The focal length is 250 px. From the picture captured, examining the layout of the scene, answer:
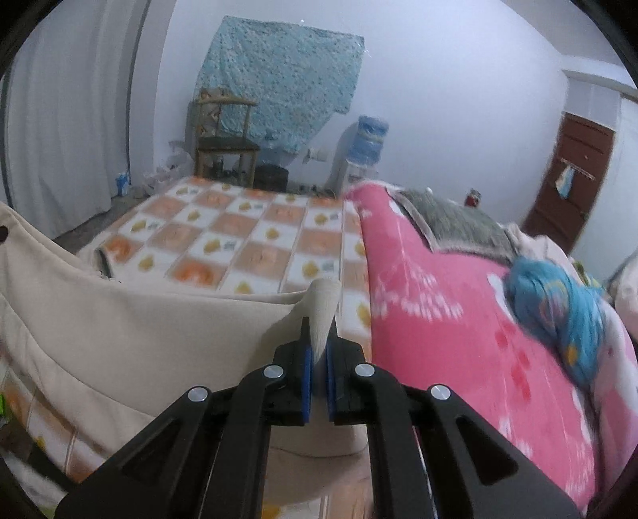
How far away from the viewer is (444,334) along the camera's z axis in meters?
0.342

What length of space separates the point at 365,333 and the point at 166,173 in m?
1.744

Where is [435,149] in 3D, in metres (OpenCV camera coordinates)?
(1.030, -0.989, 1.783)

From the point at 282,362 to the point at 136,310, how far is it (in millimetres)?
165

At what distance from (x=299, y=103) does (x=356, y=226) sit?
1.603m

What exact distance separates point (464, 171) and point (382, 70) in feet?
3.792

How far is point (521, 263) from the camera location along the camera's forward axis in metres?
0.523

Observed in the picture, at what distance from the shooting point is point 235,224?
0.528 metres

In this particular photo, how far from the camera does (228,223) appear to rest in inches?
20.62

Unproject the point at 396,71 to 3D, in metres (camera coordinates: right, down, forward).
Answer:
(0.639, -1.533, 1.432)

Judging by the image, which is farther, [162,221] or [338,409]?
[162,221]

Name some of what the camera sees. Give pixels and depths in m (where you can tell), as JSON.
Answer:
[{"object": "sweatshirt", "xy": [140, 331]}, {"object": "pink flowered blanket", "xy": [459, 304], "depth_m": 0.420}]

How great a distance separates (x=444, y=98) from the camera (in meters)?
1.501

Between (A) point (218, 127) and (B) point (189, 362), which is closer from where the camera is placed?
(B) point (189, 362)

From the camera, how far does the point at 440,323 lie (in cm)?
36.2

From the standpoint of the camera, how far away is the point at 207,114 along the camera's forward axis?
4.837ft

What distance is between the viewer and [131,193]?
55.09 inches

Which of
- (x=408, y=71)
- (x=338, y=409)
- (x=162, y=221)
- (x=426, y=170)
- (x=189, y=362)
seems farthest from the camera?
(x=426, y=170)
